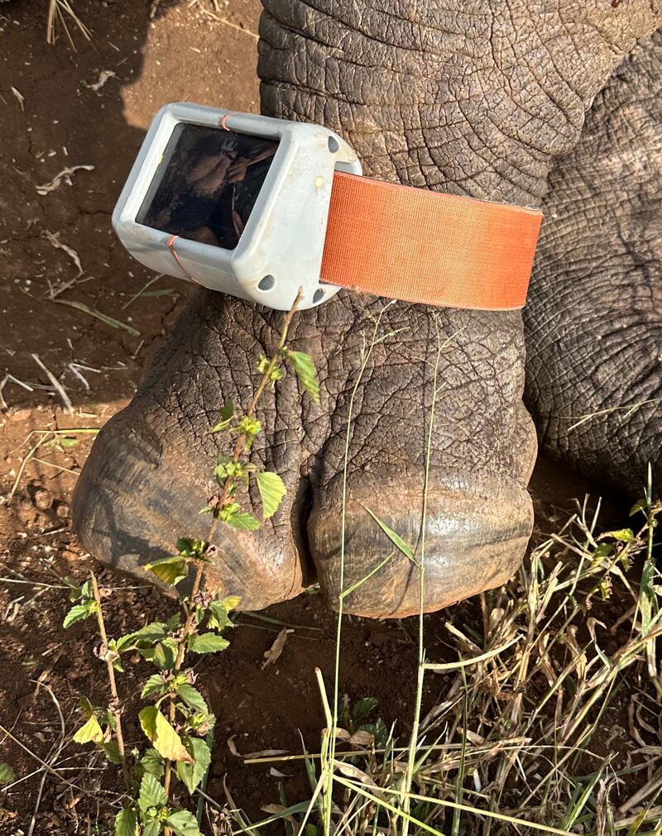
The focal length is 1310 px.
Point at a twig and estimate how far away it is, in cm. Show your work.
Pixel: (213, 526)
Edges: (167, 835), (301, 292)
Apparent span = √((301 - 167)² + (835 - 292)²) = 559 px
True span ≈ 20.3 cm
Distance = focal length · true span / apparent span = 1310 · 20.3 / 559 = 47.6 cm
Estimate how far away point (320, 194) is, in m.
0.500
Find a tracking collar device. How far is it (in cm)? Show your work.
Pixel: (310, 217)
Edges: (130, 180), (531, 264)
Apparent span = √((531 - 130)² + (264 - 180)²) = 410 px
True span ≈ 16.1 cm
Distance = focal length · true span / apparent span = 1310 · 16.1 / 410 = 51.4 cm
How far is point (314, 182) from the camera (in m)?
0.497
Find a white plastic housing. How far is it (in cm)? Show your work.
Pixel: (268, 222)
Edges: (117, 205), (326, 215)
Apparent span = √((326 - 117)² + (215 - 205)²) = 209 px
True span ≈ 8.0 cm
Distance = focal length · true span / apparent span = 1310 · 8.0 / 209 = 50.1 cm
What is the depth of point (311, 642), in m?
0.638
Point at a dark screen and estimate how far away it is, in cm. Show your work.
Pixel: (208, 183)
Edges: (154, 227), (258, 137)
Apparent span = √((258 - 154)² + (227 - 137)²) = 138 px
True span ≈ 5.3 cm
Distance = focal length · true span / apparent span = 1310 · 5.3 / 138 = 50.3 cm
